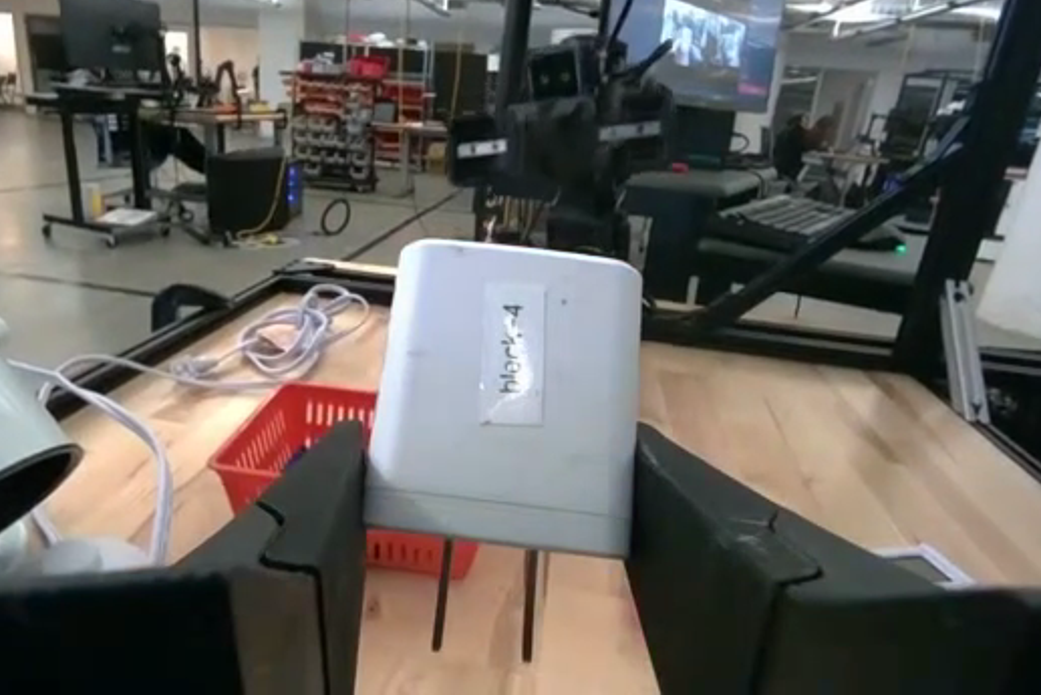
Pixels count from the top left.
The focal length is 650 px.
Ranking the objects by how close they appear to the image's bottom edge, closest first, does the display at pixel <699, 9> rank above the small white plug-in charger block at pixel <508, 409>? no
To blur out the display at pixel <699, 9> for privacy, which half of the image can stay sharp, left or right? left
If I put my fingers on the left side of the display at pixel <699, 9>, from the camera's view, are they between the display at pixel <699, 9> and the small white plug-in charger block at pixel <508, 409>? yes
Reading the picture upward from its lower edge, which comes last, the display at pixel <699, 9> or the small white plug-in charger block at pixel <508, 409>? the display
